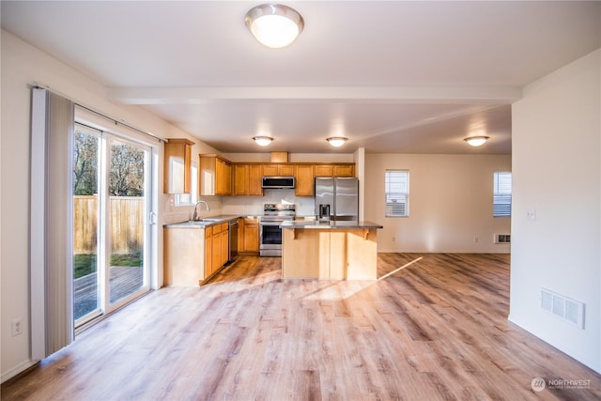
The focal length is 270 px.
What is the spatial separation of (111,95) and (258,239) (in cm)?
402

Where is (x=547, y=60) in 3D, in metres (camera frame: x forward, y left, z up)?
(2.24, -2.08, 1.18)

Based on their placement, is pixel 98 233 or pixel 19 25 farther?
pixel 98 233

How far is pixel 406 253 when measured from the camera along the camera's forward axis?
6621 mm

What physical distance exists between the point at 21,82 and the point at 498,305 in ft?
17.2

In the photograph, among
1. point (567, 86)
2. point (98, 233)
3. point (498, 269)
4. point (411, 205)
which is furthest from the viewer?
point (411, 205)

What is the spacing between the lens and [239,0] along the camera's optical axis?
1.58 meters

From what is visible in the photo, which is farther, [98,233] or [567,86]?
[98,233]

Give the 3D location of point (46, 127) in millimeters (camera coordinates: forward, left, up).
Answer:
(2090, 1989, 574)

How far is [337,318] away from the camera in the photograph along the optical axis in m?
2.92

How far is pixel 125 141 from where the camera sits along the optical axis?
3.25 meters

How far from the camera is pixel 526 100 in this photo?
2715 mm

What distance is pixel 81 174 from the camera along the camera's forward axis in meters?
2.69

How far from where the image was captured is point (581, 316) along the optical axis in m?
2.17

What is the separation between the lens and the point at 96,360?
2.13m

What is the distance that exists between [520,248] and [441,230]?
409cm

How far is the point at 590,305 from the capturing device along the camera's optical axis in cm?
212

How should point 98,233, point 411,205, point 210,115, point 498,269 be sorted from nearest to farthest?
point 98,233 < point 210,115 < point 498,269 < point 411,205

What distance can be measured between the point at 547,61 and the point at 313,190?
462 centimetres

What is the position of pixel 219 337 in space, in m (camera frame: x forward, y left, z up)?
(2.50, 0.76, -1.28)

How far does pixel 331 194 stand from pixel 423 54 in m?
4.10

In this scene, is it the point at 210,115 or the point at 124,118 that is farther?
the point at 210,115

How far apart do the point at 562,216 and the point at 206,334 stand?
3.40 m
